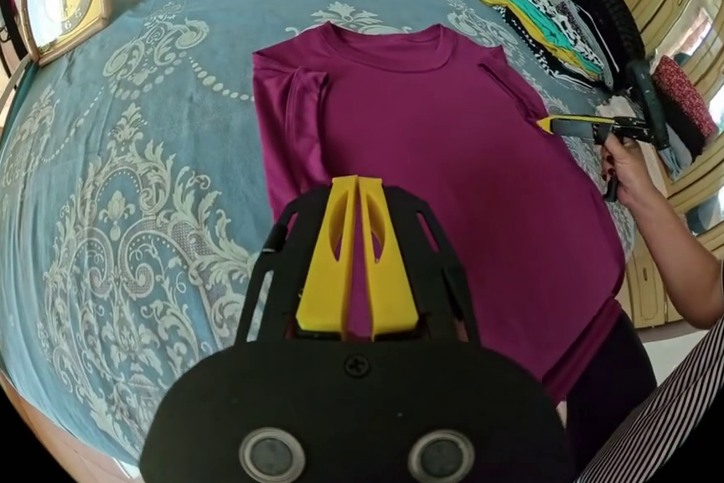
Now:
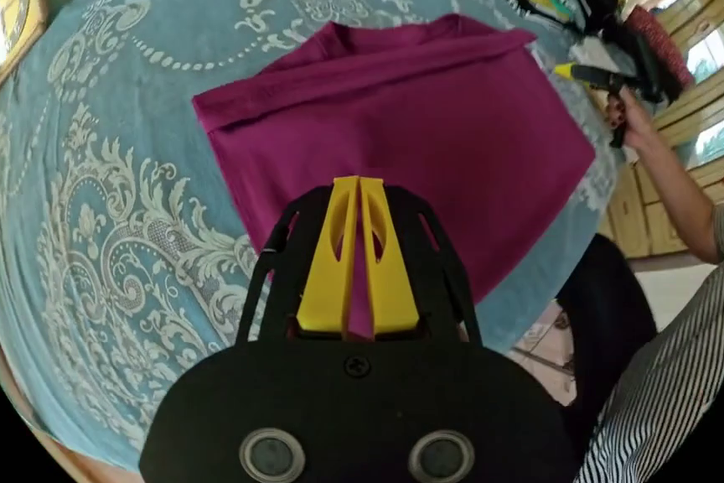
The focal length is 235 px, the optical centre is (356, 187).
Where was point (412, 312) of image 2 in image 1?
on the gripper
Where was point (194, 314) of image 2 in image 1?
[196, 312]
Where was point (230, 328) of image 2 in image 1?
[227, 332]
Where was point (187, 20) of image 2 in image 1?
[240, 53]
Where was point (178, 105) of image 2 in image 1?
[222, 127]
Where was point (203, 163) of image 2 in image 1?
[235, 181]
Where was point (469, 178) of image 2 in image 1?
[479, 231]
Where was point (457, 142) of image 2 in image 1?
[471, 195]
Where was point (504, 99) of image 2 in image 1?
[524, 157]
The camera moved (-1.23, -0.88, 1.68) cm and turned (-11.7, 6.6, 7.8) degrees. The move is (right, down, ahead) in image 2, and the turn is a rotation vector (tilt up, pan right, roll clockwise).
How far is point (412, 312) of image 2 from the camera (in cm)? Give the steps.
In image 1: it moves with the camera, so can't triangulate
Depth ≈ 6.3 cm
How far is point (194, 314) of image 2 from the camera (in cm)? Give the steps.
In image 1: (196, 312)
Lens distortion: too large to triangulate
Depth ≈ 15.7 cm
